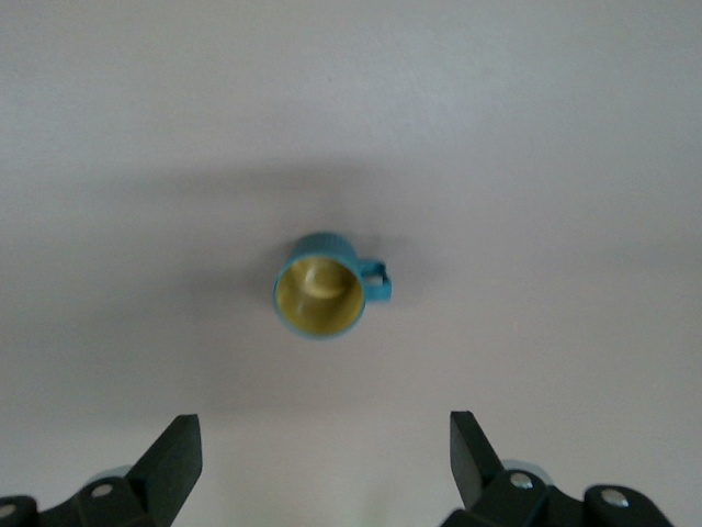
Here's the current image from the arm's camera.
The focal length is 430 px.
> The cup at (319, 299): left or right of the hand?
left
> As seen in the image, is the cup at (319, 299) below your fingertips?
no
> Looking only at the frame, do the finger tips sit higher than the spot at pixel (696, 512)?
yes
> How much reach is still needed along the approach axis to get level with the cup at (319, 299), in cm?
30.4 cm
